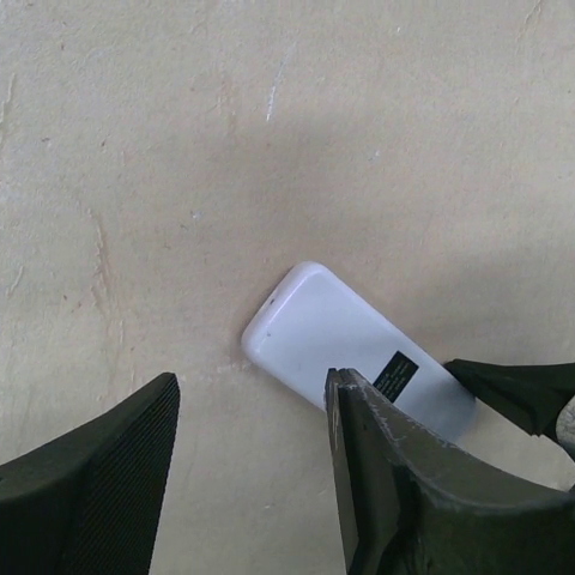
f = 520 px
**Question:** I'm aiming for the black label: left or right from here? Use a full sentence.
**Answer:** Aligning the TCP with the black label requires a shift to the right.

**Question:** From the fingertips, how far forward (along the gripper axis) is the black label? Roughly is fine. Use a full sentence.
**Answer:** Projected onto the approach axis, the distance from the fingertips to the black label comes to 2 in.

